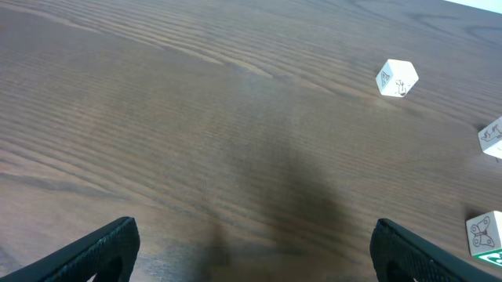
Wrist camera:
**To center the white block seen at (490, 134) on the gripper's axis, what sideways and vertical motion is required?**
Right: 25.4 centimeters; down: 3.9 centimeters.

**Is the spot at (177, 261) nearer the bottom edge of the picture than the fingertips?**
Yes.

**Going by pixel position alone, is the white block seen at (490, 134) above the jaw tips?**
Yes.

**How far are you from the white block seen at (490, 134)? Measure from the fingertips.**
31.1 centimeters.

